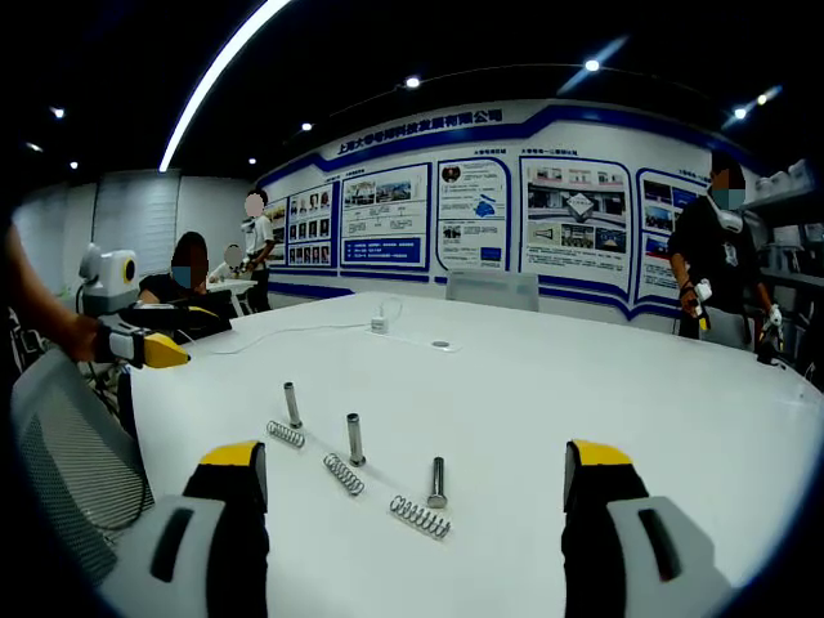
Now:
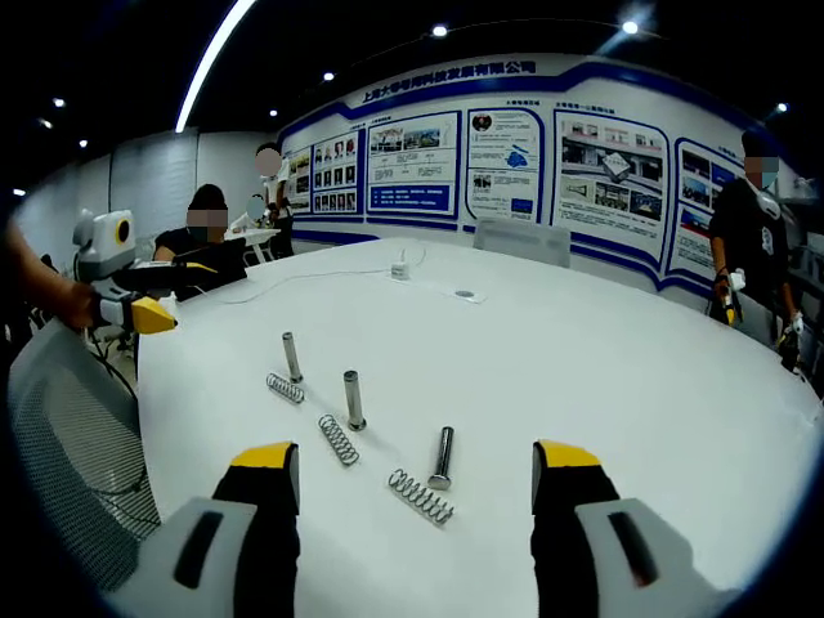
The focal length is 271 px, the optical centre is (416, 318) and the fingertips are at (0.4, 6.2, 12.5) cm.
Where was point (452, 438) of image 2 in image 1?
[443, 466]
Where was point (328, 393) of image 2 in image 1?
[327, 437]
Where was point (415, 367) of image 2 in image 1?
[403, 411]
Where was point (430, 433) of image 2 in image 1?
[423, 465]
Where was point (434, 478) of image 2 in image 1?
[431, 498]
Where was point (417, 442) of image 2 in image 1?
[412, 473]
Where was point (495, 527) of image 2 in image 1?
[492, 538]
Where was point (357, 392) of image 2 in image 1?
[358, 431]
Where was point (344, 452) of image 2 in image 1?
[350, 484]
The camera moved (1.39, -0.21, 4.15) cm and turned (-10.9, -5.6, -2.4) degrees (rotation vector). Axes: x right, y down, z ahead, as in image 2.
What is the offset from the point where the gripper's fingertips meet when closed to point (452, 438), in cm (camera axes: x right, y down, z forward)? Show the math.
Match in image 1: (443, 466)
Lens distortion: too large to triangulate
Depth by eye ~ 20.8 cm
Right of the camera ~ 2.9 cm
Down from the camera ~ 9.9 cm
From the fingertips = (right, down, depth) - fingertips = (2.9, 9.9, 20.8) - (0.4, 6.2, 12.5) = (2.5, 3.7, 8.3) cm
If I closed now, would that point be between the fingertips? no
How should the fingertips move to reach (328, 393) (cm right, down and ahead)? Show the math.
Match in image 1: (327, 437)
Lens distortion: too large to triangulate
Depth by eye ~ 26.7 cm
Right of the camera ~ -9.2 cm
Down from the camera ~ 7.8 cm
From the fingertips = (right, down, depth) - fingertips = (-9.2, 7.8, 26.7) - (0.4, 6.2, 12.5) = (-9.6, 1.6, 14.2) cm
If I closed now, would that point be between the fingertips? no
